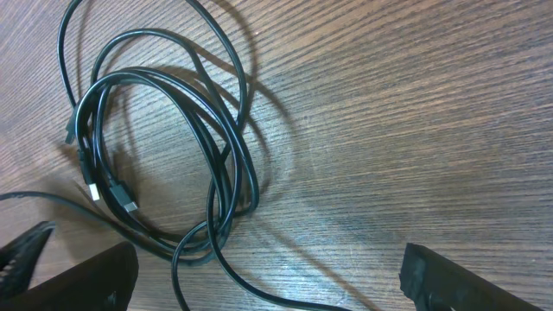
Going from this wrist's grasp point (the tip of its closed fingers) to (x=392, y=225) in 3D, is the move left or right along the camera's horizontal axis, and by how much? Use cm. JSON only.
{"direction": "right", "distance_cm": 5.0}

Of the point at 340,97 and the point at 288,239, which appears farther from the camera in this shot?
the point at 288,239

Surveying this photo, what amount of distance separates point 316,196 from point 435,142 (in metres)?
0.054

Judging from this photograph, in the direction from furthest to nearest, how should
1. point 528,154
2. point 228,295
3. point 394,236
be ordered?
1. point 228,295
2. point 394,236
3. point 528,154

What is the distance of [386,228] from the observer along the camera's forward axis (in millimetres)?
118

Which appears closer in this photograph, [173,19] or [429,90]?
[429,90]

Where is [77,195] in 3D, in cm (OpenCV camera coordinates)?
(-15.9, 3.3, 22.4)

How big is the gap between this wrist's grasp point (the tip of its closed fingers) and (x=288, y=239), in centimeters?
4.8

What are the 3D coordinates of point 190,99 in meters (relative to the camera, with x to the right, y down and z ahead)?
(-0.045, -0.029, 0.150)

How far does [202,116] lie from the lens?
0.489 ft

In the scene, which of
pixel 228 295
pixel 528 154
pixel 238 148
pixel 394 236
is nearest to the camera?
pixel 528 154

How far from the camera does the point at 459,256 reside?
108 mm

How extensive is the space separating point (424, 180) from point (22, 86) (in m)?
0.297

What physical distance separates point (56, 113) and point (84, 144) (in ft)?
0.164

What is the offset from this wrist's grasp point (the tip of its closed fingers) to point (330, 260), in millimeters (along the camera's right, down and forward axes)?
(27, 16, 39)

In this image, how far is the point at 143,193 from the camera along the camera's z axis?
0.186 m

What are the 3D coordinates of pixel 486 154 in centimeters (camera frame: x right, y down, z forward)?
(7.4, 0.0, 9.7)

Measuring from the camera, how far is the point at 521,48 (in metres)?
0.087

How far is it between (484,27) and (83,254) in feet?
1.002

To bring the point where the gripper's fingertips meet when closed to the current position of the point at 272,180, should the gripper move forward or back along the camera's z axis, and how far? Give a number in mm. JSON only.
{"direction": "forward", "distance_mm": 44}

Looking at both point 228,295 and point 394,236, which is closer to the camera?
point 394,236

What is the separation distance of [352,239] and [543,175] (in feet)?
0.232

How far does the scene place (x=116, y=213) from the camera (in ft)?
0.639

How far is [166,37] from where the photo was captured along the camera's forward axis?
0.144 meters

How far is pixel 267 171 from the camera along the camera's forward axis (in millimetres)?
139

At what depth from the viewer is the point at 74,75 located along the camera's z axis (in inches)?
7.57

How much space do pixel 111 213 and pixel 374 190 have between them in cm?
18.9
